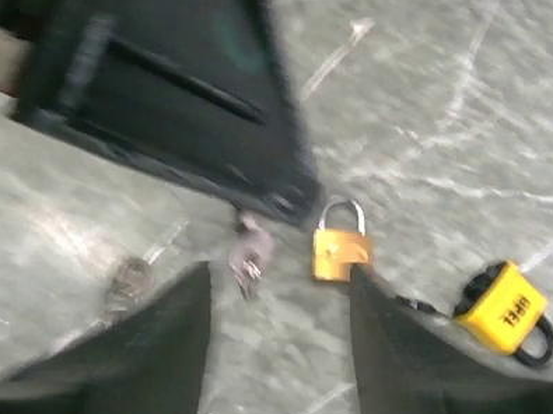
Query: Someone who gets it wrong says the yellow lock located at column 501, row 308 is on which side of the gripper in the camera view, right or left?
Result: Left.
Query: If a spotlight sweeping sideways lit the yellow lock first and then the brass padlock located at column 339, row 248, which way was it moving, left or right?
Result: Left.
